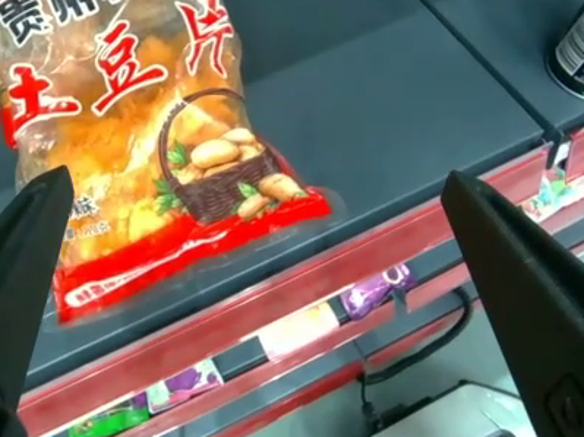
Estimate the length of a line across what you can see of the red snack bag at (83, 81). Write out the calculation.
True span ~ 14.7 cm
Edge pixels: (1, 123), (225, 9)
Apparent span = sqrt((225 - 1)**2 + (123 - 9)**2) = 251 px
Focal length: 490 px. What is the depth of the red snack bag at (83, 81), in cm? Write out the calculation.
Depth = focal length * true span / apparent span = 490 * 14.7 / 251 = 28.7 cm
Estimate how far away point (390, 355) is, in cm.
107.0
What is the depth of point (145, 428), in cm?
65.8
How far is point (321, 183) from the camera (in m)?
0.325
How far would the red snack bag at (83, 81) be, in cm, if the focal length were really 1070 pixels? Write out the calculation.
Depth = focal length * true span / apparent span = 1070 * 14.7 / 251 = 62.7 cm
